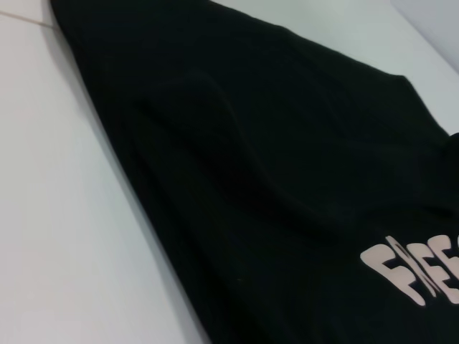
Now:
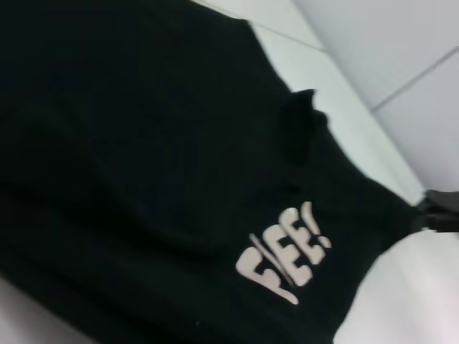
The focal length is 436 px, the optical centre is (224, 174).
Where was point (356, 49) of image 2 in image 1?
out of view
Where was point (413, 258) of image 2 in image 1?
out of view
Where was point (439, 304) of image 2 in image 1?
out of view
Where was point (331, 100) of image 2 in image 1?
out of view
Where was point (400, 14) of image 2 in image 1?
out of view
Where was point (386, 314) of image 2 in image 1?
out of view
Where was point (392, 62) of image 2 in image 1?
out of view
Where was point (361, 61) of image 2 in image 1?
out of view
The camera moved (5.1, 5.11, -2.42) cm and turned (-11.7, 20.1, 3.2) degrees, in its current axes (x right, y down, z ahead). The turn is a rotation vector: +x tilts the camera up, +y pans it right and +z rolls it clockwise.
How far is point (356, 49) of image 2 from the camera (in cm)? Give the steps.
Same point in image 1: out of view, so can't triangulate
Depth ≈ 92.3 cm
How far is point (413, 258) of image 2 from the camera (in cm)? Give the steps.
Same point in image 1: out of view, so can't triangulate
Depth ≈ 58.1 cm
